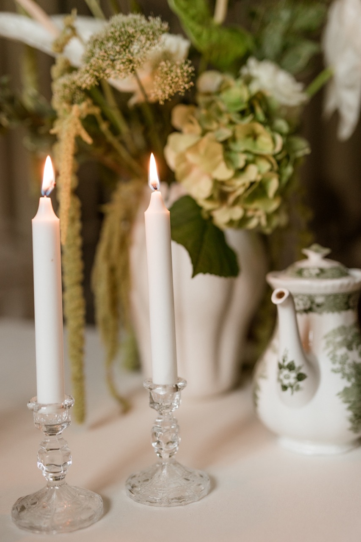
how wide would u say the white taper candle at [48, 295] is ~1.8 cm
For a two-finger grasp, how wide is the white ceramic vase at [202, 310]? ~13.7 cm
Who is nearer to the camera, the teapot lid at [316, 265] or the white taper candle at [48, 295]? the white taper candle
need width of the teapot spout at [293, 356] ~3.2 cm
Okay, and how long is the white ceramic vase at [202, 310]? ~21.7 cm
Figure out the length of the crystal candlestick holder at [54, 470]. ~10.0 cm
